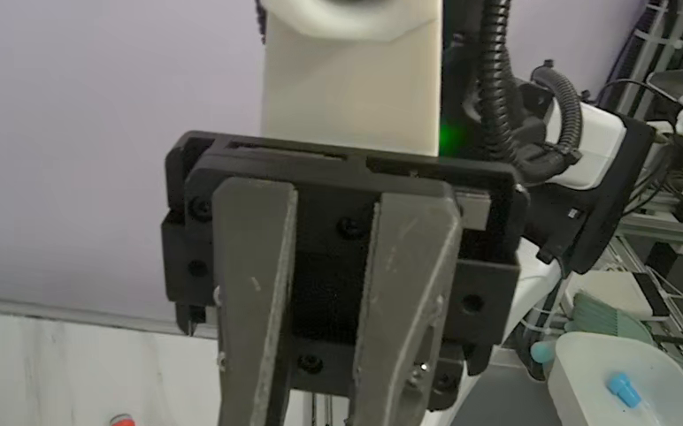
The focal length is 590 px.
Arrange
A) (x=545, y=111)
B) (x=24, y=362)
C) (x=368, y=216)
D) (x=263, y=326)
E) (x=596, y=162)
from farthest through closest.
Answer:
(x=24, y=362) > (x=596, y=162) > (x=545, y=111) > (x=368, y=216) > (x=263, y=326)

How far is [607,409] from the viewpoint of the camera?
768 mm

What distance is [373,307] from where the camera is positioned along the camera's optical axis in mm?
130

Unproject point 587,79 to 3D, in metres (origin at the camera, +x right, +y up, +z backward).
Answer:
(0.273, 0.140, -0.689)

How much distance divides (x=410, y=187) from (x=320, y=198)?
0.075 ft

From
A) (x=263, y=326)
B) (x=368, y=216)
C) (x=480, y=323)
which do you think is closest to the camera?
(x=263, y=326)

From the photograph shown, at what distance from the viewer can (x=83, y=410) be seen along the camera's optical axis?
25.12 inches

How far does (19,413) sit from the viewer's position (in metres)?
0.620

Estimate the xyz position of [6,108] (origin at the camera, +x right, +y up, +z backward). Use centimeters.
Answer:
(-38.5, 11.2, -66.9)

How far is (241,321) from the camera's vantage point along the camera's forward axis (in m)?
0.126

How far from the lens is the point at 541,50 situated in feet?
2.197

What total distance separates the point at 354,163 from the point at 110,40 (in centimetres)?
56.4

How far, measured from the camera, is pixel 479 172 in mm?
165

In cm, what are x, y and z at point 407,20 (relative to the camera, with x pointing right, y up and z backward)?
(1.3, 3.6, -12.1)

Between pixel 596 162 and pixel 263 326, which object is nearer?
pixel 263 326

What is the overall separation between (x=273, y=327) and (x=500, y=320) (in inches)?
3.11

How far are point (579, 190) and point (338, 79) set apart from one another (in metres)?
0.355

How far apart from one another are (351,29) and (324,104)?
0.127 feet

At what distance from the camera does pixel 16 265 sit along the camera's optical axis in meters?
0.779

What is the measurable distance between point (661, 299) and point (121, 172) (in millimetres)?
830

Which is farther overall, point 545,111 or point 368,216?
point 545,111

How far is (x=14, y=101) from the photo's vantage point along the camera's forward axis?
0.666 m
